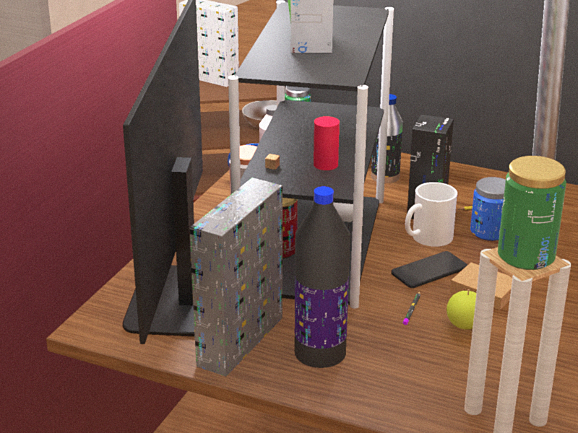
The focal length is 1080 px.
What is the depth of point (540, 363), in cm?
162.4
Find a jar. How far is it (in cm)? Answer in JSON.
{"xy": [532, 212], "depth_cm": 147.9}
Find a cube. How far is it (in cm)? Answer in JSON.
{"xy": [272, 162], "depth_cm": 195.5}
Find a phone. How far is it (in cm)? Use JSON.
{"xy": [428, 269], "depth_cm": 206.1}
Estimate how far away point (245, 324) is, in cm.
179.9
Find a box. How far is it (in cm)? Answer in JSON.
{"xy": [429, 154], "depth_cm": 216.6}
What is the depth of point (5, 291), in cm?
219.0
